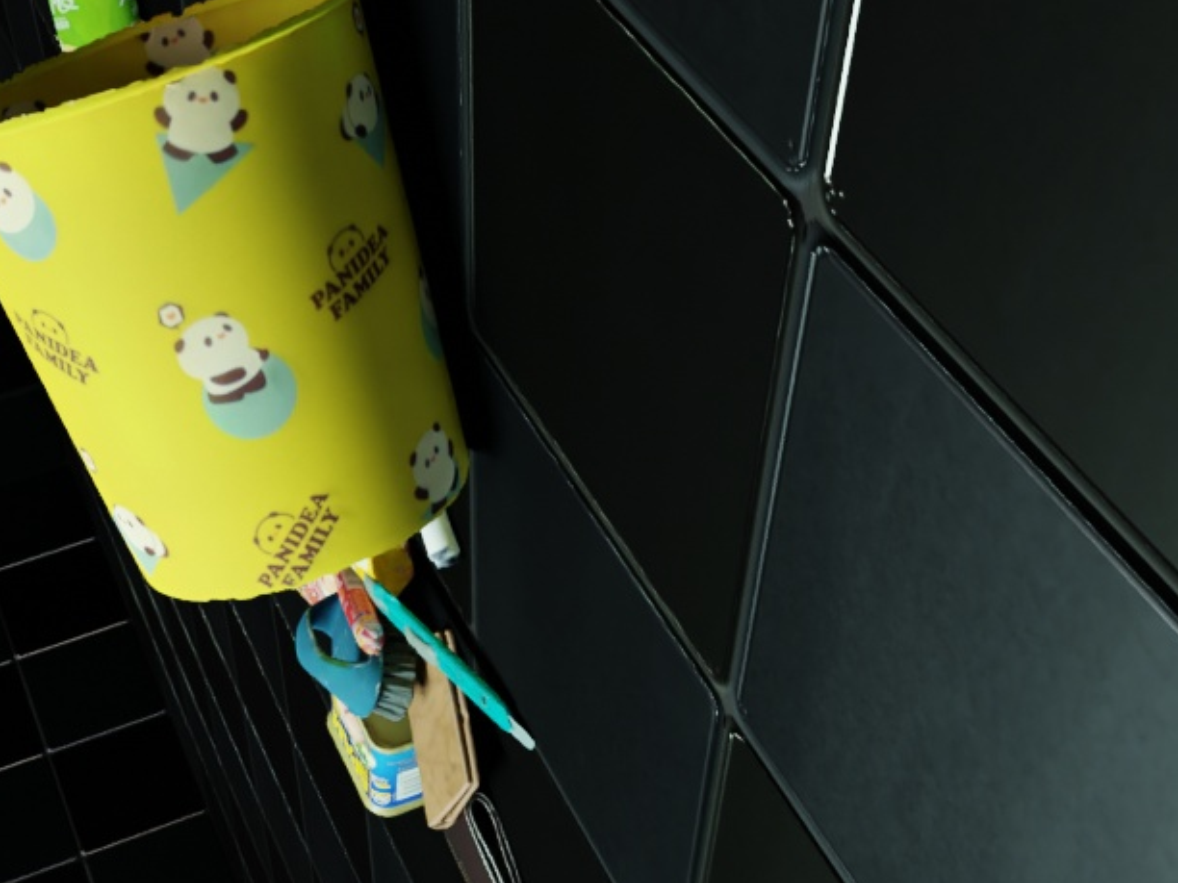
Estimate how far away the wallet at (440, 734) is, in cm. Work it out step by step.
Opposite edges: (426, 659), (453, 825)
Real span across the view ≈ 10.7 cm
Span in pixels = √((453 - 426)² + (825 - 659)²) = 168 px
Focal length ≈ 1770 px
Distance = focal length · real span / span in pixels = 1770 · 10.7 / 168 = 112.7 cm
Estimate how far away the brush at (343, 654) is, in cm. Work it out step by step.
Opposite edges: (296, 625), (410, 699)
Real span across the view ≈ 9.0 cm
Span in pixels = √((410 - 296)² + (699 - 625)²) = 136 px
Distance = focal length · real span / span in pixels = 1770 · 9.0 / 136 = 117.1 cm
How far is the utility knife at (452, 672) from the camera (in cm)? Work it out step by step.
Opposite edges: (365, 582), (536, 746)
Real span across the view ≈ 14.1 cm
Span in pixels = √((536 - 365)² + (746 - 582)²) = 237 px
Distance = focal length · real span / span in pixels = 1770 · 14.1 / 237 = 105.3 cm
